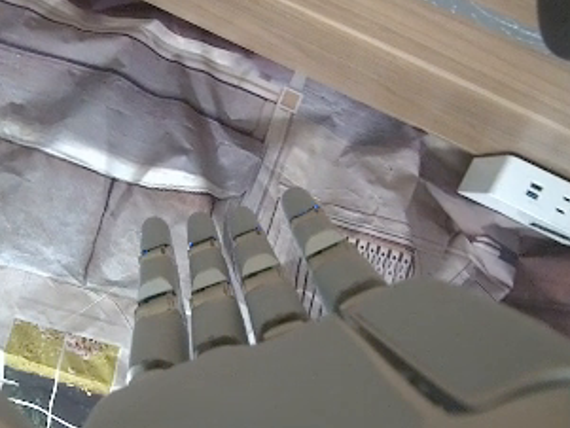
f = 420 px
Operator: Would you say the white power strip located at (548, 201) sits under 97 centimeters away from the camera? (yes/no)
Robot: Yes.
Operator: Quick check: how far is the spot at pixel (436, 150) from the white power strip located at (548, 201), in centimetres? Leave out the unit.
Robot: 12.9
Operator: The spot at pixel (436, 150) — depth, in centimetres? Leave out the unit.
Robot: 60.5
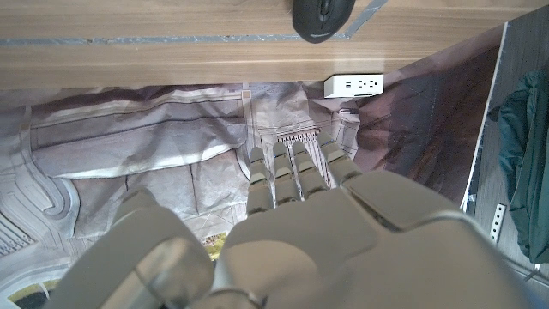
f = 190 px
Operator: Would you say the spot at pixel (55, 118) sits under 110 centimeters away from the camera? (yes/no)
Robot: Yes.
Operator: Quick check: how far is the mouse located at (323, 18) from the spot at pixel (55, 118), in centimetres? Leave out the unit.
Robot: 68.8
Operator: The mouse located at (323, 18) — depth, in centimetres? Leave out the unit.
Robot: 18.4
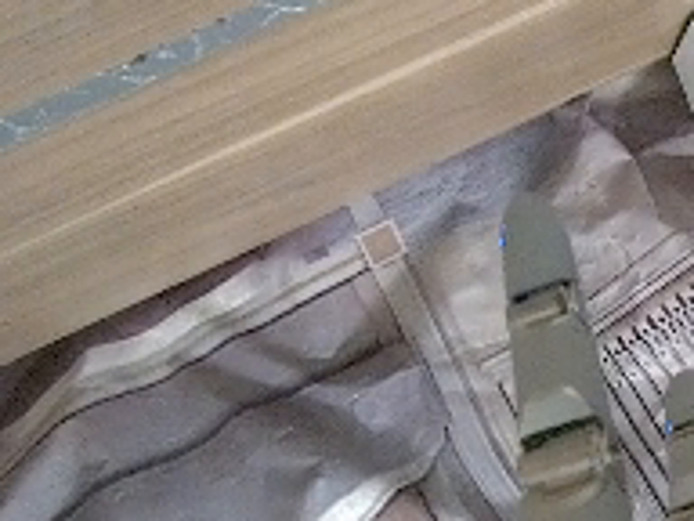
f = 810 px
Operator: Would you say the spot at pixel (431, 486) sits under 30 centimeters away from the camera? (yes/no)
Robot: No.
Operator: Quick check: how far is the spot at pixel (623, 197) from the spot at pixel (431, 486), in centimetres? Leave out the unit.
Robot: 22.1
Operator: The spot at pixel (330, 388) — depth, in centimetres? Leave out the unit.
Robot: 58.9
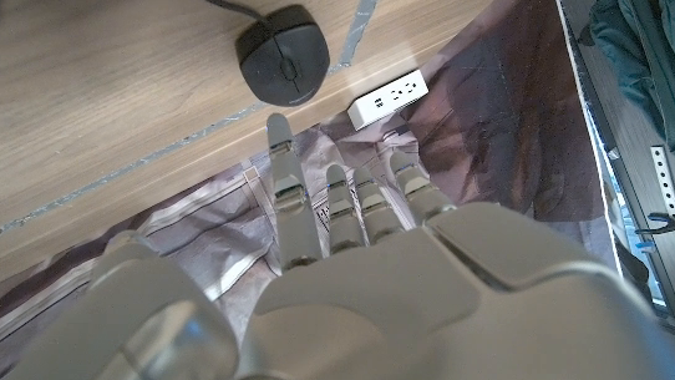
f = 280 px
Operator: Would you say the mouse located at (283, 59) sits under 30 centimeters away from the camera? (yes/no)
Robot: Yes.
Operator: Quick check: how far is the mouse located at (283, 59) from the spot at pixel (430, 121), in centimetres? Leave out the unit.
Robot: 52.8
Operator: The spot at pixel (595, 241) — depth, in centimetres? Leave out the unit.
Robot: 53.1
